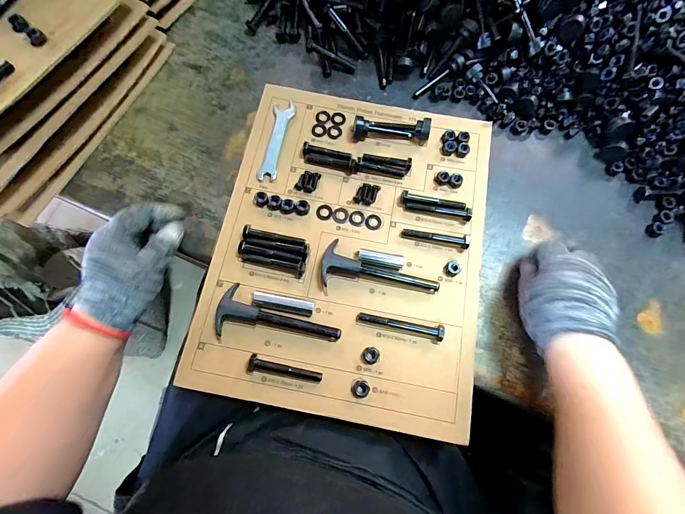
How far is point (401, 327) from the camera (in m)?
0.355
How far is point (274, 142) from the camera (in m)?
0.421
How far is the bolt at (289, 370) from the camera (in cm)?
34.1
